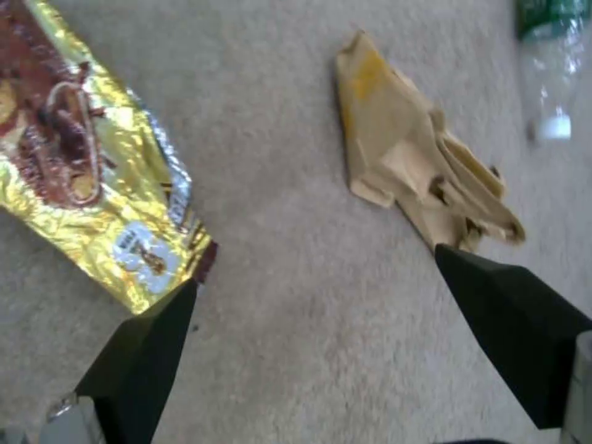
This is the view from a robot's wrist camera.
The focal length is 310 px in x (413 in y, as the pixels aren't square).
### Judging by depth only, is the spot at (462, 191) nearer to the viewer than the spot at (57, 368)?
No

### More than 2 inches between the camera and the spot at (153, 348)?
Yes

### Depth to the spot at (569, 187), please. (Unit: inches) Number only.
15

